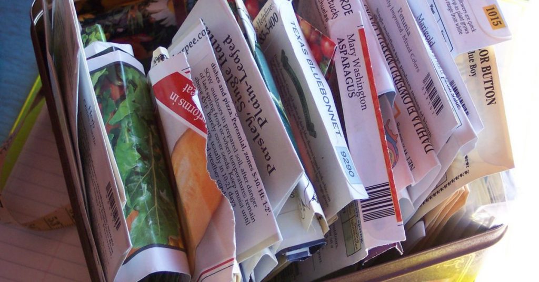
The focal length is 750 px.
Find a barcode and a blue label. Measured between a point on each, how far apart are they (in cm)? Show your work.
Barcode: at (113, 207), depth ≈ 25.0 cm
Blue label: at (348, 165), depth ≈ 27.4 cm
Difference across the image ≈ 8.2 cm
Depth difference = 27.4 − 25.0 = 2.4 cm
Straight-line distance = √(difference across the image² + depth difference²) = √(8.2² + 2.4²) = 8.5 cm
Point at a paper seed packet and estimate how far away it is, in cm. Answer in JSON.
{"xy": [227, 144], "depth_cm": 27.1}
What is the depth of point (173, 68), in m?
0.276
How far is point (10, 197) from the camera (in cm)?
36.9
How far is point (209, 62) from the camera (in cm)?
27.8
